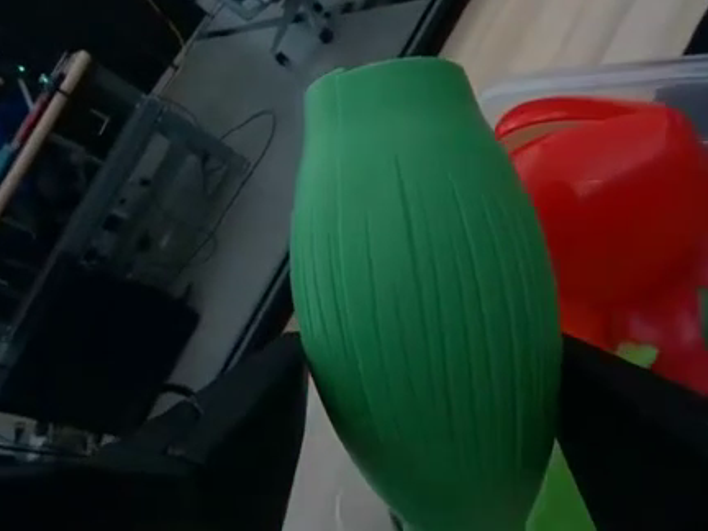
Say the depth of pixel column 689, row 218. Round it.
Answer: 5 inches
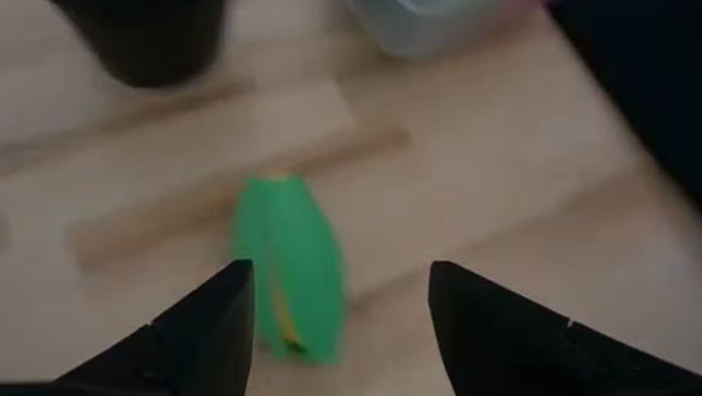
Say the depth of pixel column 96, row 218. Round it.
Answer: 10 inches
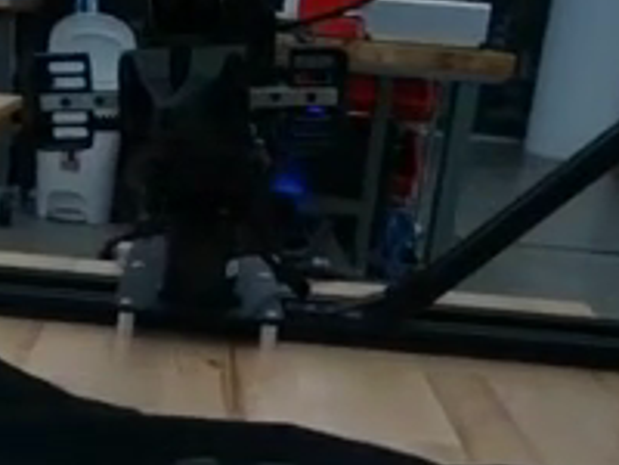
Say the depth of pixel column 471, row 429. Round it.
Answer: 26 inches
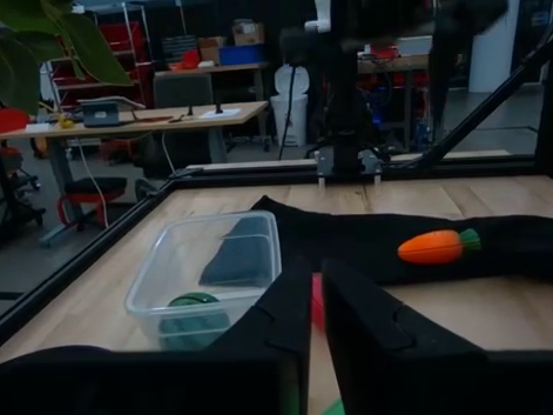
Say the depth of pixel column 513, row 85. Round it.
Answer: 26 inches
